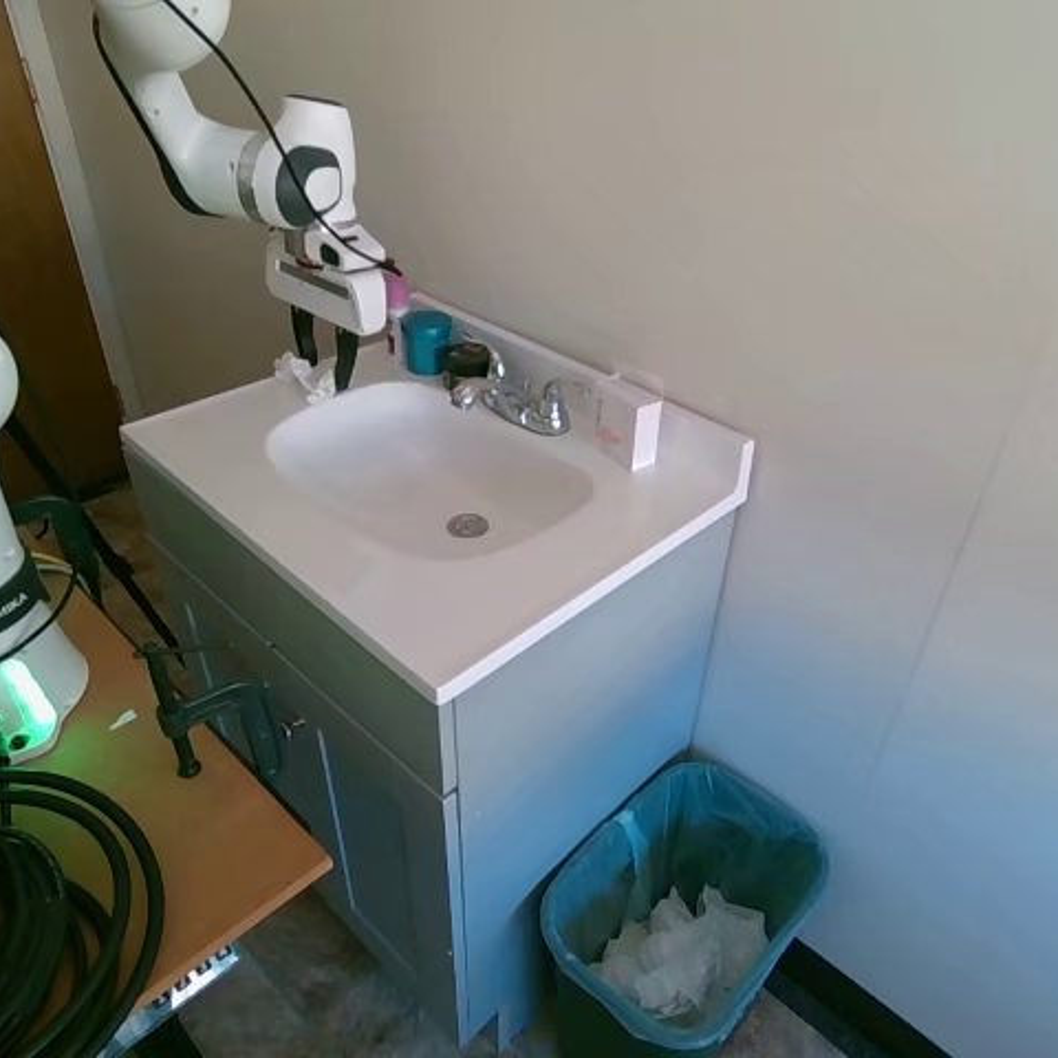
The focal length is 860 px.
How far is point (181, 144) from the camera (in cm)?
90.4
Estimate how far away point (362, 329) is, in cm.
104.8
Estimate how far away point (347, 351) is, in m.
1.103
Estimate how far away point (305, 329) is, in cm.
114.4
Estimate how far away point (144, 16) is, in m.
0.696
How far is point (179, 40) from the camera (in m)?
0.722
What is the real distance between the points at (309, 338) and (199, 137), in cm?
29.3
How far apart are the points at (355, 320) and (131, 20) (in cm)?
39.5
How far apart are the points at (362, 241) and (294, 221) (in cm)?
11.5
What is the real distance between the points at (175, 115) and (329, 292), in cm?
25.0
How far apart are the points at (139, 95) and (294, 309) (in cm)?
33.7
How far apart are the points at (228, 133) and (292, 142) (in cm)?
7.2
